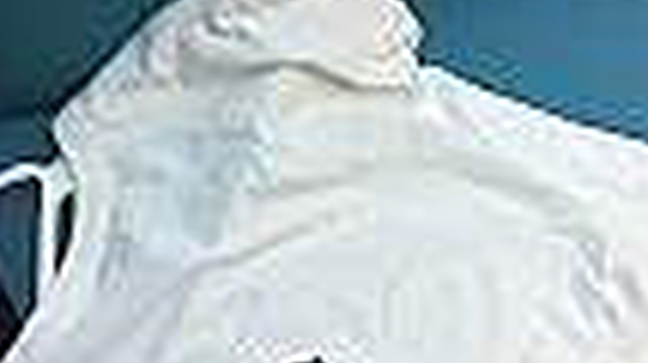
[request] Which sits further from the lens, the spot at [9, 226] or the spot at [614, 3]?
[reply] spot at [614, 3]
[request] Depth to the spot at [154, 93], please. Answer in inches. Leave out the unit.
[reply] 17.3
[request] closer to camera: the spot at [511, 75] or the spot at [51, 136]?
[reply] spot at [51, 136]
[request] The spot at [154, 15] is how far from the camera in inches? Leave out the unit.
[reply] 16.8
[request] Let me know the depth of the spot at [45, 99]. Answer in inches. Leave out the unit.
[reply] 17.2
